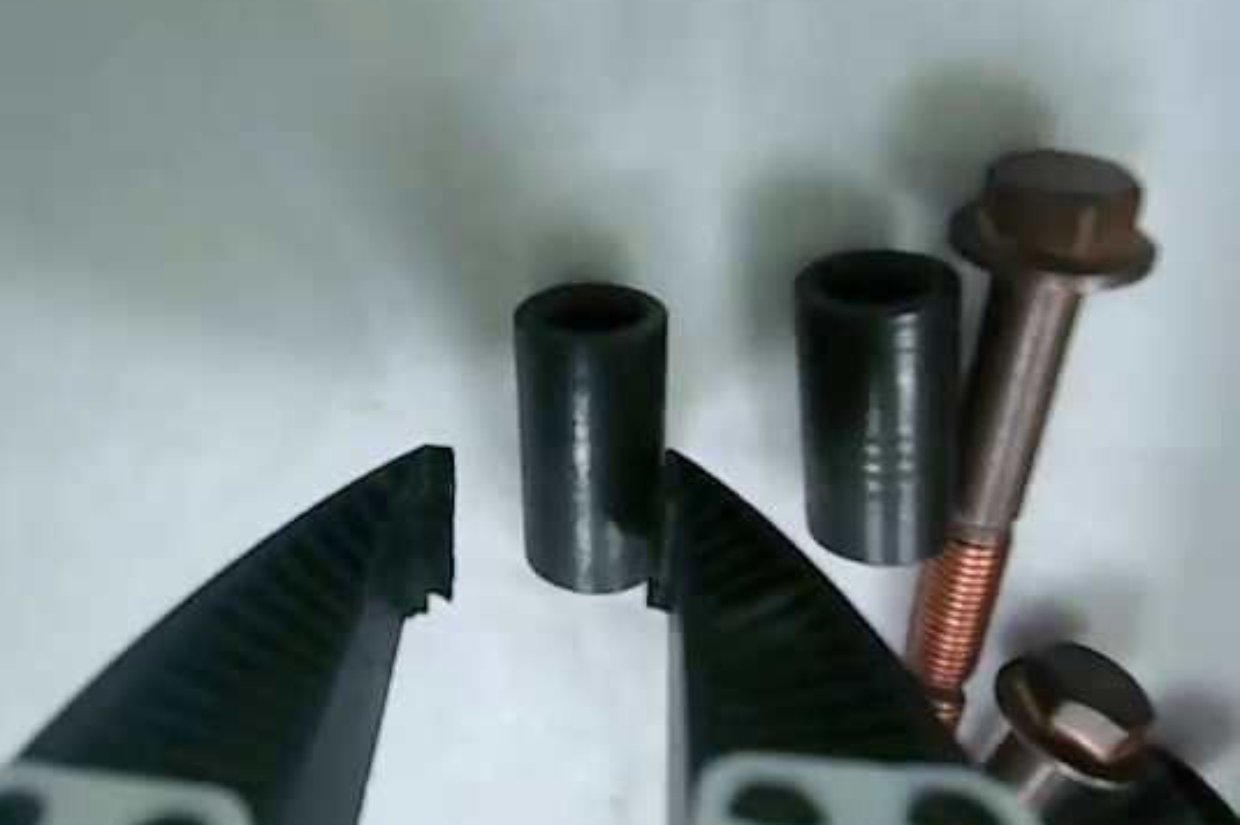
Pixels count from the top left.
What is the length of the upright sleeve at its widest or tallest, whichever is longer?
(A) 38 mm (B) 21 mm (C) 121 mm (D) 67 mm
Answer: (A) 38 mm
Measure the width of the upright sleeve from the image. (in millimetres)
Answer: 17 mm
Please estimate how far the upright sleeve located at column 592, row 409 lies from the bolt located at column 1009, row 392.
(A) 24 mm (B) 49 mm (C) 11 mm (D) 100 mm
Answer: (B) 49 mm
